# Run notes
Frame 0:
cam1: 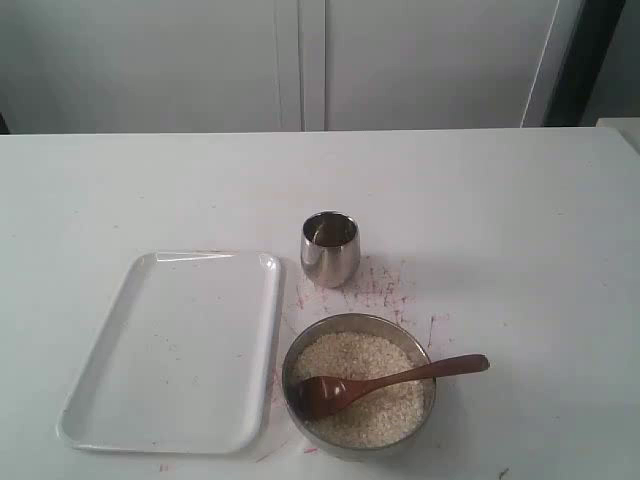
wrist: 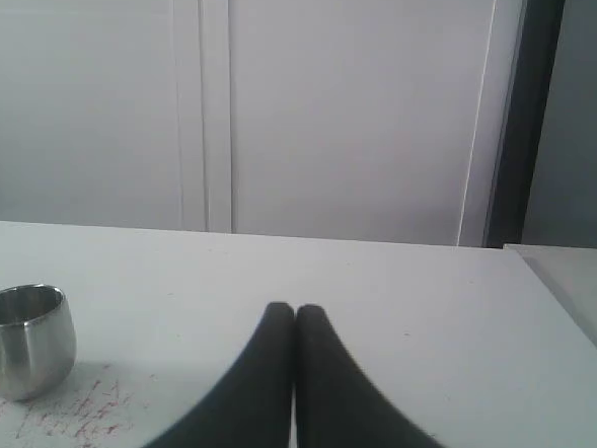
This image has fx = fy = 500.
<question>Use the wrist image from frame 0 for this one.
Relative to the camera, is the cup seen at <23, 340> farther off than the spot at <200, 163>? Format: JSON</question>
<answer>{"result": false}</answer>
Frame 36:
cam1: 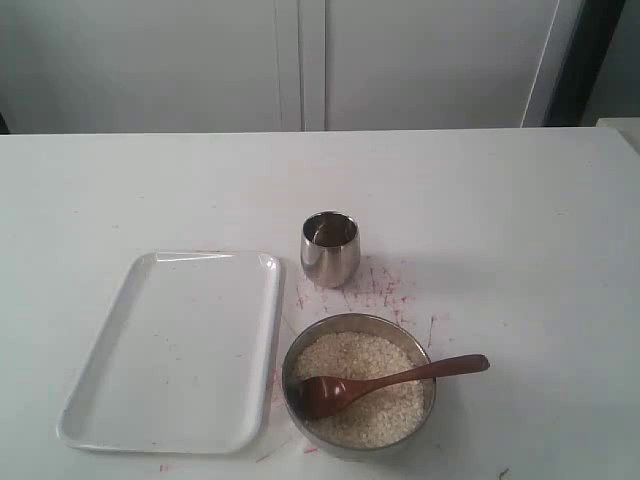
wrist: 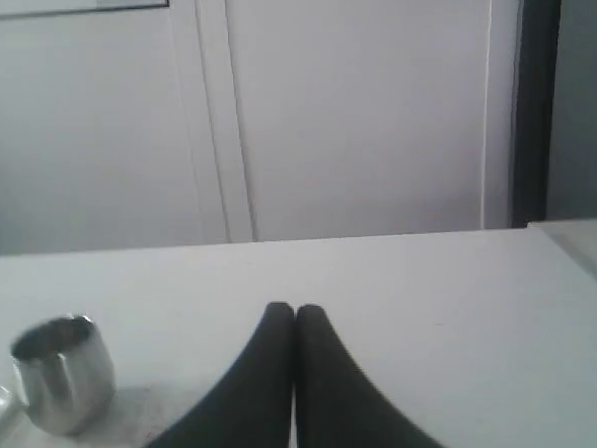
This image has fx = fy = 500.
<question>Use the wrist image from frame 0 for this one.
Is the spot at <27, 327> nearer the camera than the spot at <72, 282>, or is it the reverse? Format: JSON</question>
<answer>{"result": "spot at <27, 327>"}</answer>
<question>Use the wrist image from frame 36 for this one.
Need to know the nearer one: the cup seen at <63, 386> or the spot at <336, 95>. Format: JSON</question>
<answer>{"result": "cup seen at <63, 386>"}</answer>
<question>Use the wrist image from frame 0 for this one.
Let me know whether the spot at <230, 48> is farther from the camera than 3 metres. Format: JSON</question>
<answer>{"result": false}</answer>
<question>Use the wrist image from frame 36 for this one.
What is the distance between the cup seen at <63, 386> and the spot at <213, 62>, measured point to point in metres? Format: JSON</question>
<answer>{"result_m": 0.842}</answer>
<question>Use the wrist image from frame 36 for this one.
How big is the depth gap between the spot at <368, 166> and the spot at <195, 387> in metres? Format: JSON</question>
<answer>{"result_m": 0.681}</answer>
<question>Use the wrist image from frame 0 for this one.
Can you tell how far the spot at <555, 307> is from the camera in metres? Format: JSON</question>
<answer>{"result_m": 0.602}</answer>
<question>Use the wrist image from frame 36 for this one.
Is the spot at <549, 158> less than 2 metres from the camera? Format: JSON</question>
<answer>{"result": true}</answer>
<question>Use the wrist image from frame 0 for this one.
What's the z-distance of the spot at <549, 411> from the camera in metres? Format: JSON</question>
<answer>{"result_m": 0.441}</answer>
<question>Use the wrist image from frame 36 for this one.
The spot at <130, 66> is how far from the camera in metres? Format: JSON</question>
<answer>{"result_m": 1.115}</answer>
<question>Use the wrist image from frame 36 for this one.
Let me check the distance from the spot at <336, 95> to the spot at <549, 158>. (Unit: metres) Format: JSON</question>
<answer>{"result_m": 0.482}</answer>
